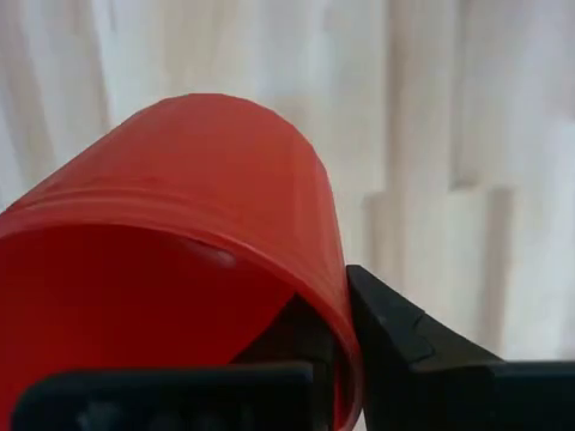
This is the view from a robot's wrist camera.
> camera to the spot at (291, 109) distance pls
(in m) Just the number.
0.254
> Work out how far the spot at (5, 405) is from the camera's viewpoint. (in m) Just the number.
0.097
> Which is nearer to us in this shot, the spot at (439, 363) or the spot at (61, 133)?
spot at (439, 363)
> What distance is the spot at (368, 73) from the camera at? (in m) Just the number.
0.244
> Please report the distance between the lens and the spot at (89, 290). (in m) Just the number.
0.121
